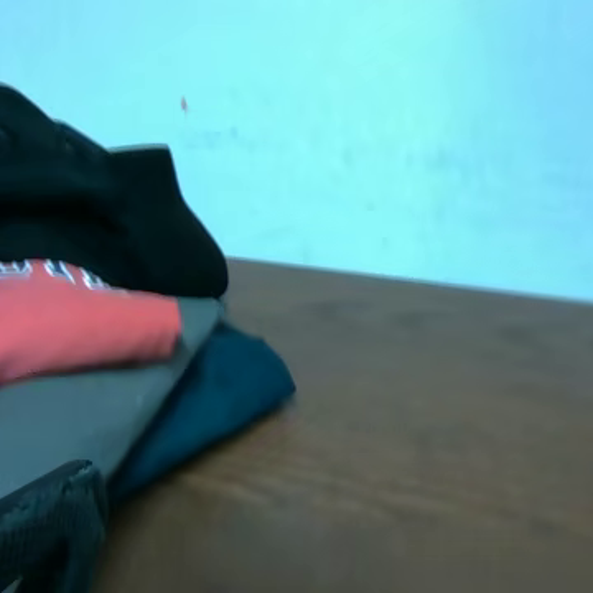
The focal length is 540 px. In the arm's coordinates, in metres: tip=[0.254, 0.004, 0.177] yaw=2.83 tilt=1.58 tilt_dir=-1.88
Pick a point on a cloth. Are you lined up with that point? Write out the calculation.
Cloth: at (236, 384)
Going straight down, the gripper lands: below the picture
Offset right in the picture: about -0.058 m
Offset up in the picture: about 0.217 m
Picture right, in the arm's axes = (cos(yaw), sin(yaw)) = (cos(2.83), sin(2.83)) = (-0.952, 0.307)
Picture up, in the arm's axes = (-sin(yaw), cos(yaw)) = (-0.307, -0.952)
Move = offset right * picture right + offset up * picture up = -0.058 * (-0.952, 0.307) + 0.217 * (-0.307, -0.952) = (-0.011, -0.224) m
Goal = tip + move = (0.254, 0.004) + (-0.011, -0.224) = (0.243, -0.220) m
Distance to move = sqrt((-0.011)^2 + (-0.224)^2) = 0.224 m
Lined up (within 0.02 m)? 0.224 >= 0.02, so no
